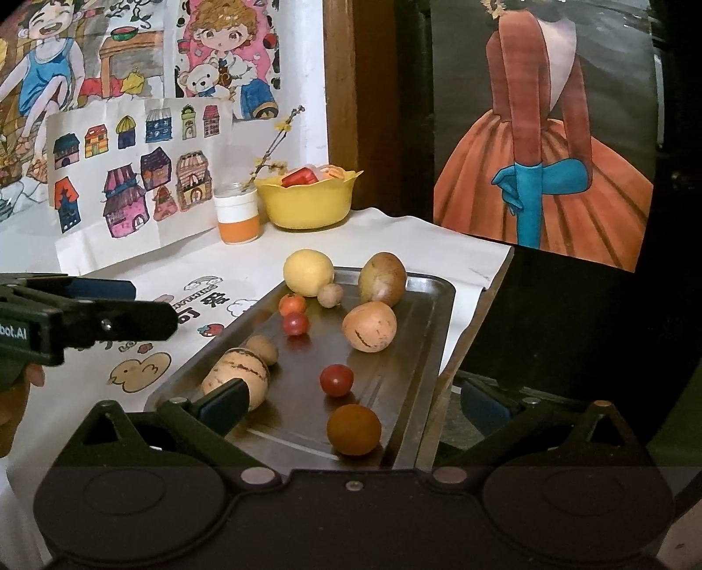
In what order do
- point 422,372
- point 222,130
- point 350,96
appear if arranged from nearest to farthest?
point 422,372 < point 222,130 < point 350,96

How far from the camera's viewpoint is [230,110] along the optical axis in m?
0.52

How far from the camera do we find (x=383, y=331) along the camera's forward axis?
26.3cm

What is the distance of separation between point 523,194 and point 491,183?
0.09 m

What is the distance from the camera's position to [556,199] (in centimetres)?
67.1

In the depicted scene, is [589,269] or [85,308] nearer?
[85,308]

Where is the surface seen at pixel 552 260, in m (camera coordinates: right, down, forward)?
(0.521, -0.112, 0.748)

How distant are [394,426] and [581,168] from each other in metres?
0.77

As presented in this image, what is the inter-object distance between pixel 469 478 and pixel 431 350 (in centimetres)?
20.8

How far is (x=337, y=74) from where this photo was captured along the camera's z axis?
599 mm

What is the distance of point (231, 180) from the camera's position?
1.918 feet

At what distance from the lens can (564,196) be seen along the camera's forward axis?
0.66m

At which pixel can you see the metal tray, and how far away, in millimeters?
(421,307), 346 millimeters

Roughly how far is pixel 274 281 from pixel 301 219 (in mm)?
198

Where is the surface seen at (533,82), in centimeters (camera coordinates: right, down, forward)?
(42.5, -52.5, 56.4)

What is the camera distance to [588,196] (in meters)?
0.62

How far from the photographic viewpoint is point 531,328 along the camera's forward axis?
86.5 centimetres

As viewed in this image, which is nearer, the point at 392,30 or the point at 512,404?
the point at 512,404
